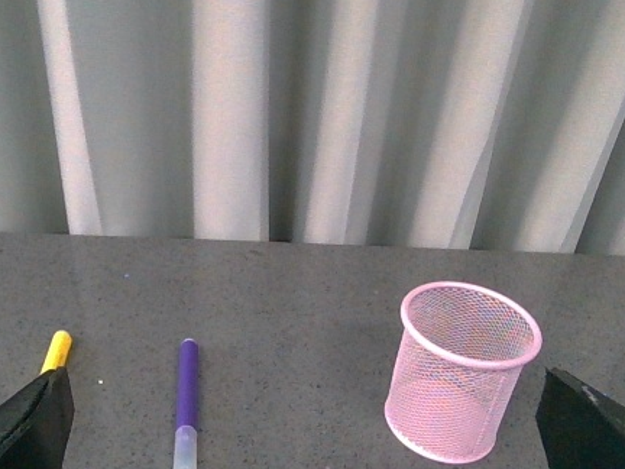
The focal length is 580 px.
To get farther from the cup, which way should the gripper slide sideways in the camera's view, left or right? Left
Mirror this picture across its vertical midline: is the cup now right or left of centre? Left
